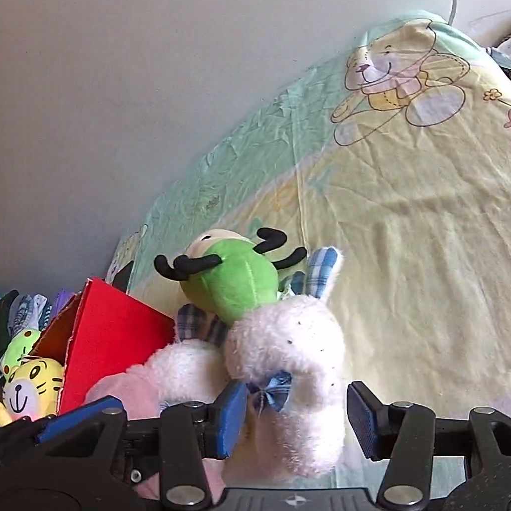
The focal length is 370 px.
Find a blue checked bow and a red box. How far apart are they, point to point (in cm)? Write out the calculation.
Blue checked bow: at (273, 394), depth ~ 21.6 cm
Red box: at (104, 331), depth ~ 30.8 cm
Offset across the image ~ 16.5 cm
Depth offset = 30.8 - 21.6 = 9.2 cm
Distance = sqrt(offset across the image**2 + depth offset**2) = sqrt(16.5**2 + 9.2**2) = 18.9 cm
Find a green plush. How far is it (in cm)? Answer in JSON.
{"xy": [226, 275], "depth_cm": 26.5}
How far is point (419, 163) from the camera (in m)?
0.287
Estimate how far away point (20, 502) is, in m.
0.044
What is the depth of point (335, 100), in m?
0.424
